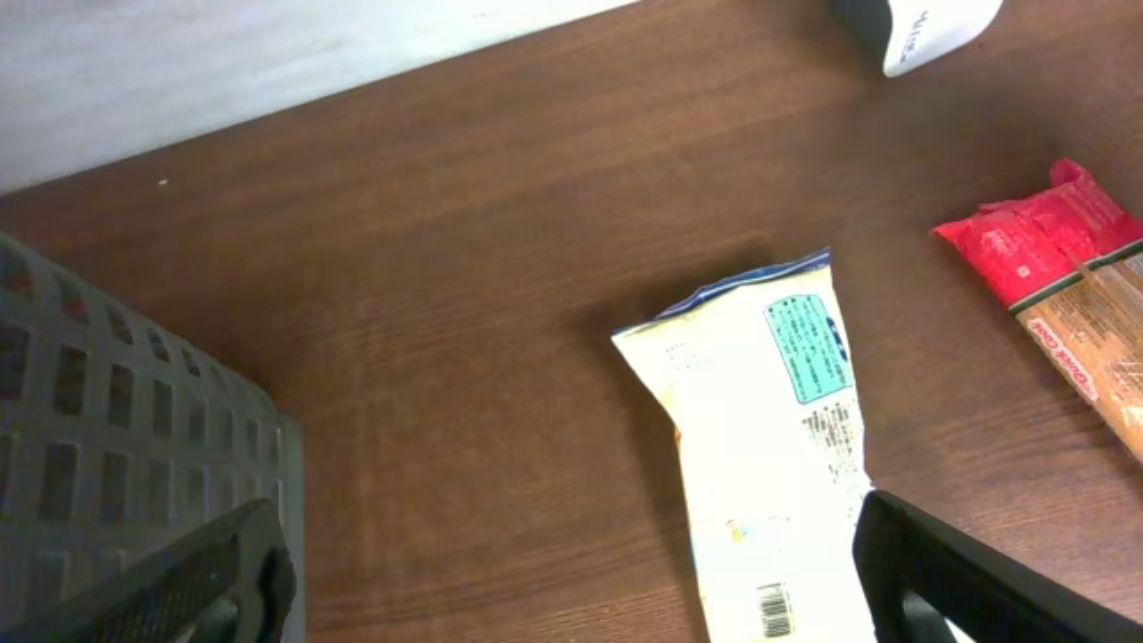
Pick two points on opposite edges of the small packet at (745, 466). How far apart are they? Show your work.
Physical span ≈ 9.5 cm
Edges: (683, 480), (861, 442)
Span in pixels = √((861 − 683)² + (480 − 442)²) = 182 px
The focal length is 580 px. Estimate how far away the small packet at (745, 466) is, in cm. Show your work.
Distance = focal length × physical span / span in pixels = 580 × 9.5 / 182 = 30.3 cm
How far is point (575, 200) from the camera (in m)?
0.42
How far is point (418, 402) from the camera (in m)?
0.39
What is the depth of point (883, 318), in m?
0.36
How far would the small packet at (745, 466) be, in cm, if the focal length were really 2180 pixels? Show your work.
Distance = focal length × physical span / span in pixels = 2180 × 9.5 / 182 = 113.8 cm
